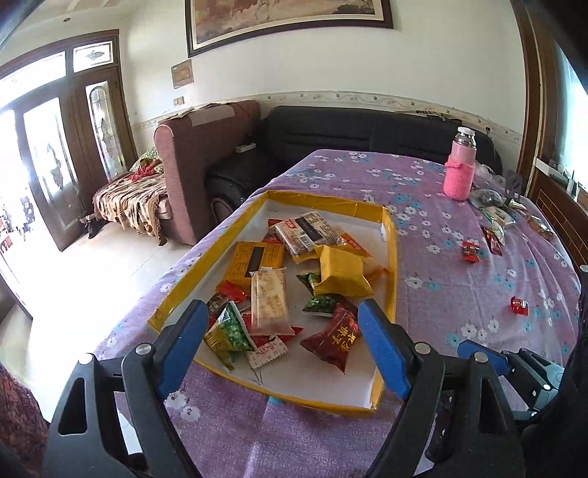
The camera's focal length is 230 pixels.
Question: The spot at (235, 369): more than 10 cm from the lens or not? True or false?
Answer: true

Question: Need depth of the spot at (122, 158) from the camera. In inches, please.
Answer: Looks like 95.7 in.

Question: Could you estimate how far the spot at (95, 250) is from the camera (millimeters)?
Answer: Maybe 1715 mm.

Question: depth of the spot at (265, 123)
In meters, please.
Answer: The spot at (265, 123) sits about 1.620 m away.

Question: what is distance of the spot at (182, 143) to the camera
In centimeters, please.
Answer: Roughly 112.8 cm from the viewpoint.

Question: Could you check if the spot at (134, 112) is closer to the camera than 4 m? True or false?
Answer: true

